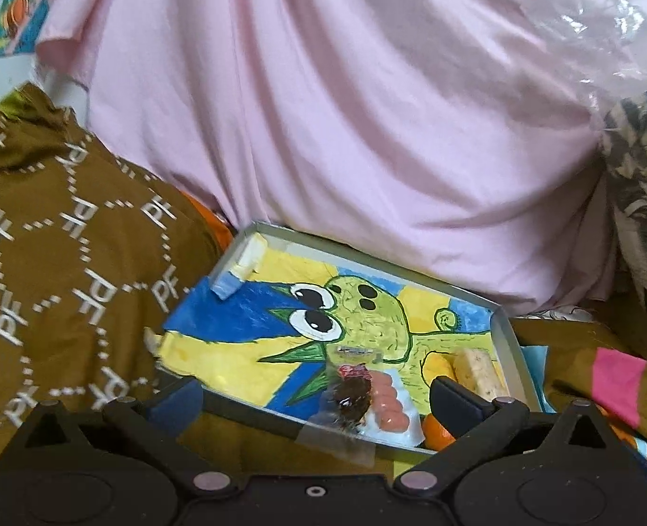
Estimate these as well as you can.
Query: How much larger is the depth of the surface at (602,279) than that of the surface at (222,96)?
Result: 3.7 inches.
Query: The surface at (308,175) is how far from the surface at (485,126)?
Result: 10.0 inches.
Query: Distance between the surface at (267,369) and the surface at (524,414) please
Result: 9.6 inches.
Query: 25 inches: is the surface at (308,175) farther than that from the camera? Write 1 for yes and 0 for no.
Result: 0
